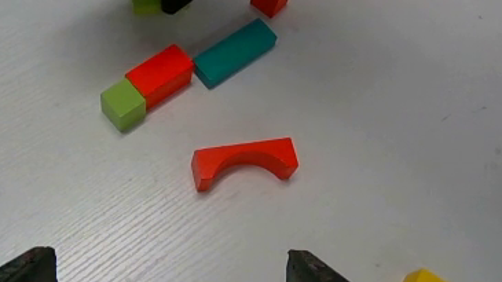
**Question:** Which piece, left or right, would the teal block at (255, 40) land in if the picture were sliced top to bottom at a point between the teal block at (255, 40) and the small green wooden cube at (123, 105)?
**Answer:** right

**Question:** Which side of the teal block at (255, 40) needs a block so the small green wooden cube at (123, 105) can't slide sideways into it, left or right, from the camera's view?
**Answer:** left

